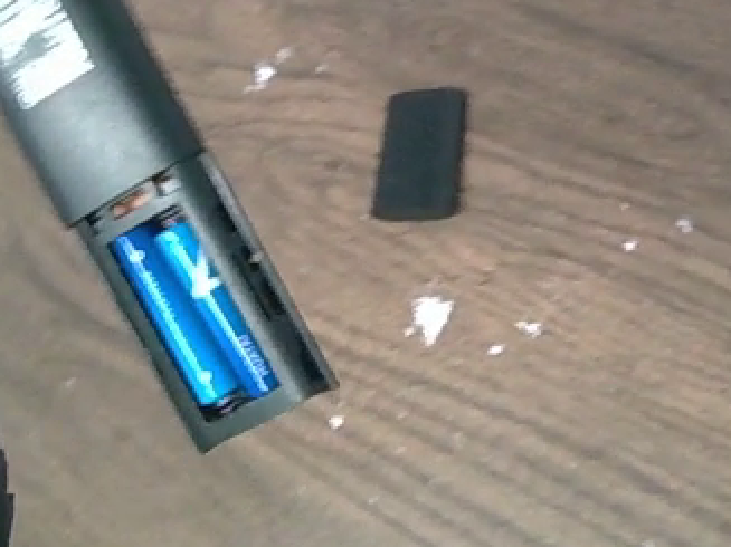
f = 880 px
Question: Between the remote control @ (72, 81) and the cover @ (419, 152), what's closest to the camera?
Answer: the remote control

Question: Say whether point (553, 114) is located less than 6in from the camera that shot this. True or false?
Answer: false

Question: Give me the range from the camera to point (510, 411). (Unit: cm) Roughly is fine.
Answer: 35cm

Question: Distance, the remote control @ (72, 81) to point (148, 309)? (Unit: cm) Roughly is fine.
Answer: 5cm

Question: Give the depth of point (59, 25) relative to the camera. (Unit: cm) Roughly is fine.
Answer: 19cm

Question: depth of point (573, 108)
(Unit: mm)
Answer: 372mm

